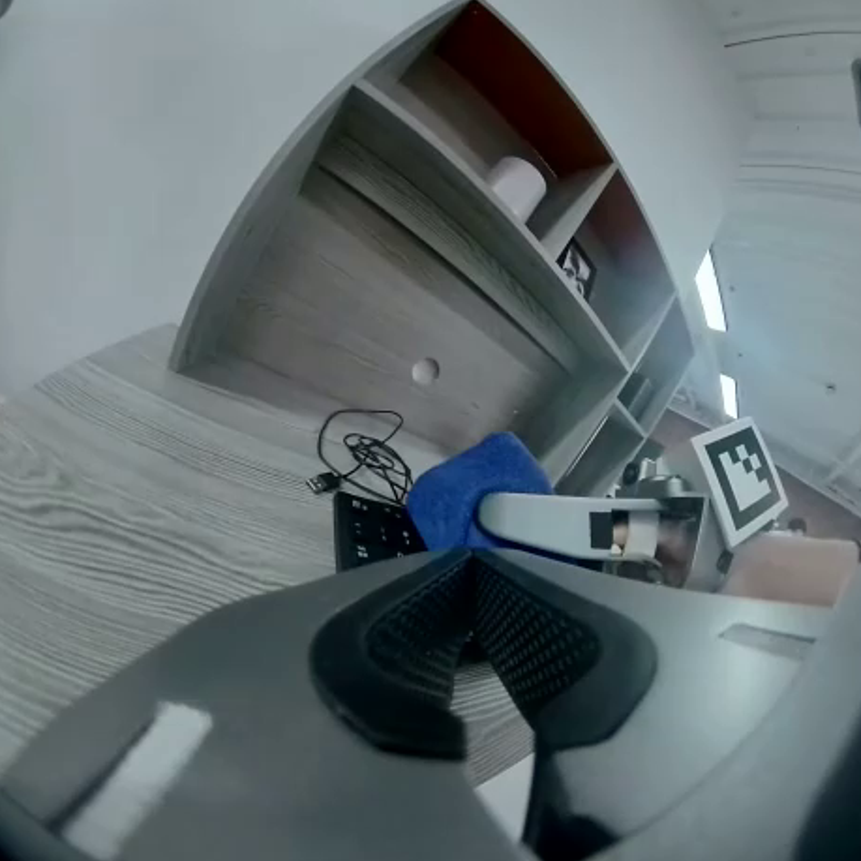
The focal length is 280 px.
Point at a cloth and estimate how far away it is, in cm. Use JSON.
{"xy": [445, 498], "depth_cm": 16.9}
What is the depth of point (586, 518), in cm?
13.8
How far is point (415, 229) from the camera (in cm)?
36.1
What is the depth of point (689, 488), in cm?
14.0
